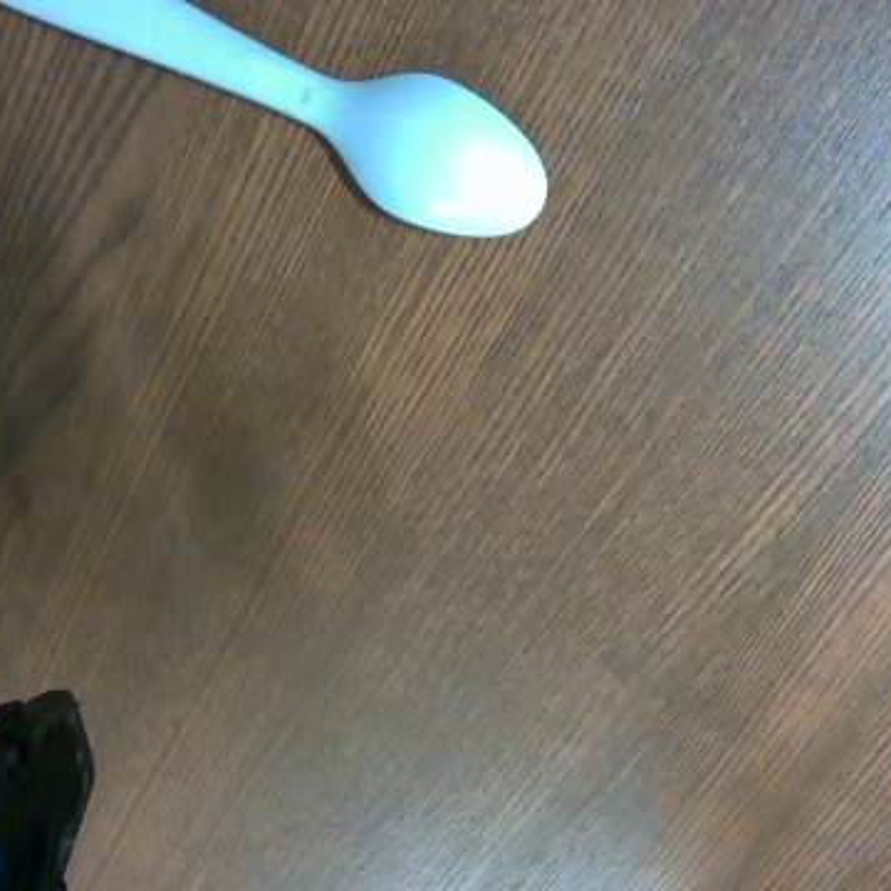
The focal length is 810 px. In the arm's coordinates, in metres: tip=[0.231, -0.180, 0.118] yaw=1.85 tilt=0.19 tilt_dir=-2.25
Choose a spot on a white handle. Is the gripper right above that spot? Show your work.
White handle: pixel (221, 60)
Spot straight below the gripper: (530, 445)
Error right in the picture ~ -0.078 m
Error up in the picture ~ 0.096 m
Picture right, in the arm's axes = (cos(yaw), sin(yaw)) = (cos(1.85), sin(1.85)) = (-0.276, 0.961)
Picture up, in the arm's axes = (-sin(yaw), cos(yaw)) = (-0.961, -0.276)
Move = error right * picture right + error up * picture up = -0.078 * (-0.276, 0.961) + 0.096 * (-0.961, -0.276) = (-0.071, -0.101) m
Target = tip + move = (0.231, -0.180) + (-0.071, -0.101) = (0.160, -0.281) m
Distance to move = sqrt((-0.071)**2 + (-0.101)**2) = 0.123 m
Lined up (within 0.02 m)? 0.123 >= 0.02, so no
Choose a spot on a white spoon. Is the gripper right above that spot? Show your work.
White spoon: pixel (441, 159)
Spot straight below the gripper: (530, 445)
Error right in the picture ~ -0.023 m
Error up in the picture ~ 0.072 m
Picture right, in the arm's axes = (cos(yaw), sin(yaw)) = (cos(1.85), sin(1.85)) = (-0.276, 0.961)
Picture up, in the arm's axes = (-sin(yaw), cos(yaw)) = (-0.961, -0.276)
Move = error right * picture right + error up * picture up = -0.023 * (-0.276, 0.961) + 0.072 * (-0.961, -0.276) = (-0.063, -0.042) m
Target = tip + move = (0.231, -0.180) + (-0.063, -0.042) = (0.168, -0.222) m
Distance to move = sqrt((-0.063)**2 + (-0.042)**2) = 0.076 m
Lined up (within 0.02 m)? 0.076 >= 0.02, so no
